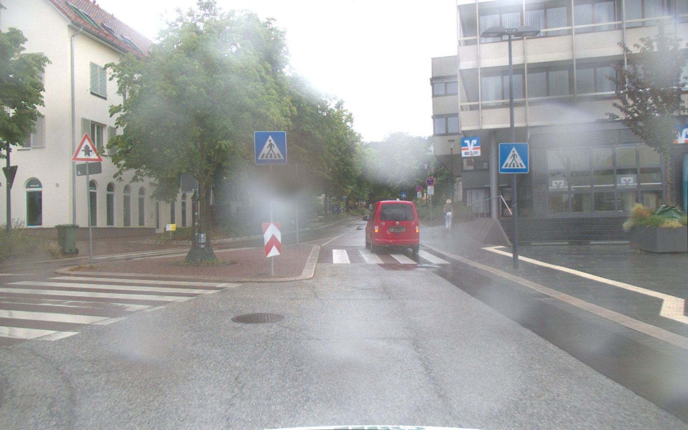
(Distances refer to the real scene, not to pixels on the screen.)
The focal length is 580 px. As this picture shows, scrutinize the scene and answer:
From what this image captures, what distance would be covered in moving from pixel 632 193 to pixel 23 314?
84.6 feet

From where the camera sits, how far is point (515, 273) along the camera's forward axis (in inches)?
546

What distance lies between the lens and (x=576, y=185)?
89.7 ft

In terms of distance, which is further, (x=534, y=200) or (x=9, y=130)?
(x=534, y=200)

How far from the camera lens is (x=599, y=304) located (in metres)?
9.35

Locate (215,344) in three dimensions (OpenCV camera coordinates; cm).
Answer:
(-159, 152, 690)

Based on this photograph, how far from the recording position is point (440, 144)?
2124 inches

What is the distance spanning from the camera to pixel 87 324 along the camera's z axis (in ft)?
27.1

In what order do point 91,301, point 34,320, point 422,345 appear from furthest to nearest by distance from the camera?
point 91,301, point 34,320, point 422,345

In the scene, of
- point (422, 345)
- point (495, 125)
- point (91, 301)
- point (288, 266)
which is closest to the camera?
point (422, 345)

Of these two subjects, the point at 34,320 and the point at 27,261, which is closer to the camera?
the point at 34,320

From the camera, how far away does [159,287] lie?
11.9 metres

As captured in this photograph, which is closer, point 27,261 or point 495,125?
point 27,261

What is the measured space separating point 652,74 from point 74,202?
86.1 ft

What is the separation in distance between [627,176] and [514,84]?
38.8 feet

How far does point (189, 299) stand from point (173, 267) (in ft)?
18.6

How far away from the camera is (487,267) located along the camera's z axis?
15392mm

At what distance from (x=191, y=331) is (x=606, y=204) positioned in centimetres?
2430

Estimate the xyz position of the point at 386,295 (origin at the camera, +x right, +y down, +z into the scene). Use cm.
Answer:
(68, 148, 1076)

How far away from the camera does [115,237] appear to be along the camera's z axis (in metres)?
32.6

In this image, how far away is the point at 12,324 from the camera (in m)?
8.32

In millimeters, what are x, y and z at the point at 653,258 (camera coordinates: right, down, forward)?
(7910, 1172, 15077)

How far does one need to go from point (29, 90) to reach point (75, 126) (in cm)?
1182
